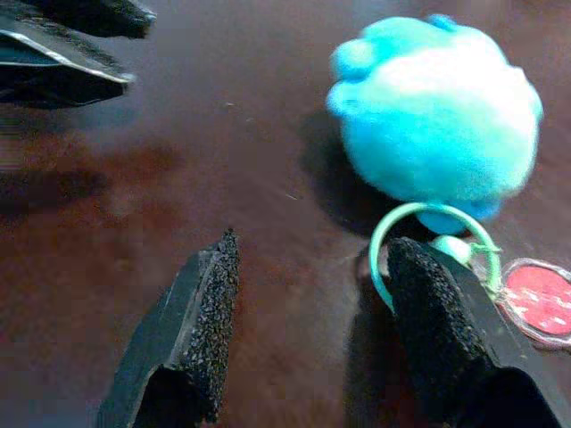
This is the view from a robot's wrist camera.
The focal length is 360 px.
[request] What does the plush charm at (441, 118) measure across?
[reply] 2.8 inches.
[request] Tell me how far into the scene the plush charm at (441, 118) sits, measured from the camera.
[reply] 4.4 inches.
